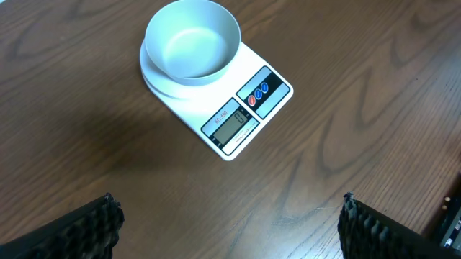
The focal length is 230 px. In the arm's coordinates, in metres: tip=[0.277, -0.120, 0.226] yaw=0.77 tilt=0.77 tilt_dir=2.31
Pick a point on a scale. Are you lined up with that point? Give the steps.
Scale: pixel (226, 108)
Where the gripper would land, going straight down: (224, 207)
Error right in the picture ≈ -0.001 m
Error up in the picture ≈ 0.134 m
Picture right, in the arm's axes = (cos(yaw), sin(yaw)) = (cos(0.77), sin(0.77)) = (0.718, 0.696)
Picture up, in the arm's axes = (-sin(yaw), cos(yaw)) = (-0.696, 0.718)
Move = error right × picture right + error up × picture up = -0.001 × (0.718, 0.696) + 0.134 × (-0.696, 0.718) = (-0.094, 0.096) m
Target = tip + move = (0.277, -0.120) + (-0.094, 0.096) = (0.183, -0.024) m
Distance to move = √((-0.094)² + 0.096²) = 0.134 m
Lined up (within 0.02 m)? 0.134 ≥ 0.02, so no
